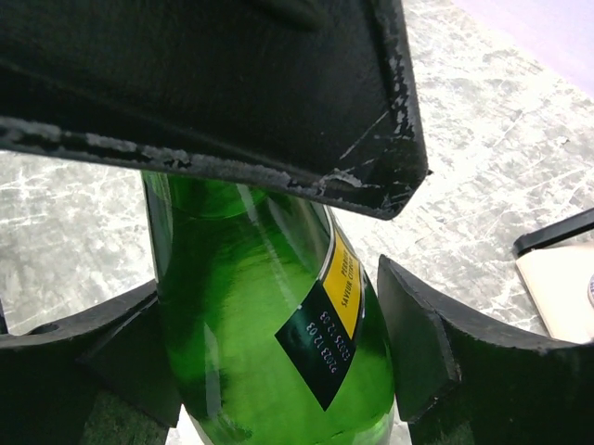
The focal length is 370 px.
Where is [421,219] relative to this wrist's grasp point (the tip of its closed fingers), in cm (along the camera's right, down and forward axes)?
(13.0, -2.0, 23.8)

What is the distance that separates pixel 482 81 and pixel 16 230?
593mm

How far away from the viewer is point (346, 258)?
3.51 inches

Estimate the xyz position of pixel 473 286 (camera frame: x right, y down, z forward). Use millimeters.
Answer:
(164, 63, 351)

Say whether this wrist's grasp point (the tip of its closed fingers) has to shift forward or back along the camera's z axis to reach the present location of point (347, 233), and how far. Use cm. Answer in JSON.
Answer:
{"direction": "forward", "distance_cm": 23.2}

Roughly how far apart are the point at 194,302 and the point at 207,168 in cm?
4.2

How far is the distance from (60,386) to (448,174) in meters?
0.415

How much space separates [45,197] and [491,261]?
1.615 feet

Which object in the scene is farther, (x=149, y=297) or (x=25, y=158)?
(x=25, y=158)

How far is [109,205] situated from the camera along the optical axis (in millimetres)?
407

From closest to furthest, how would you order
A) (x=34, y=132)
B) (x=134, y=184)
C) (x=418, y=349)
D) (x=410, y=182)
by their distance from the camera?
(x=34, y=132) < (x=410, y=182) < (x=418, y=349) < (x=134, y=184)

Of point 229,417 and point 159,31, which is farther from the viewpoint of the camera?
point 229,417

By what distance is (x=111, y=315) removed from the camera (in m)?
0.086

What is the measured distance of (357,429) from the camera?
8.9cm

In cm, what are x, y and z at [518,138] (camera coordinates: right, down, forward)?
(25.7, -9.8, 43.4)

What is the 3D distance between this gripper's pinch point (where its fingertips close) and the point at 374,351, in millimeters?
61

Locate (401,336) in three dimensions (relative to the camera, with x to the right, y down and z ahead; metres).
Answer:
(0.029, 0.034, 0.107)

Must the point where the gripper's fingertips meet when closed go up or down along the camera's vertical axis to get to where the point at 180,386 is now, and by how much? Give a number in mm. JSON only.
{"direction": "down", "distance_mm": 22}

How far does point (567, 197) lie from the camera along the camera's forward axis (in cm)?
39.4

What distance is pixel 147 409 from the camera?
0.091 m

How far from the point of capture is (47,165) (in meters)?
0.437

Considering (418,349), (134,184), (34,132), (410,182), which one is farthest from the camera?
(134,184)

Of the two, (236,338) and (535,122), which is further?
(535,122)

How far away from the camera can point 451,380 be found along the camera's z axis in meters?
0.069

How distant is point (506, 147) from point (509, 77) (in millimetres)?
124

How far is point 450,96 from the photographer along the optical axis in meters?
0.469
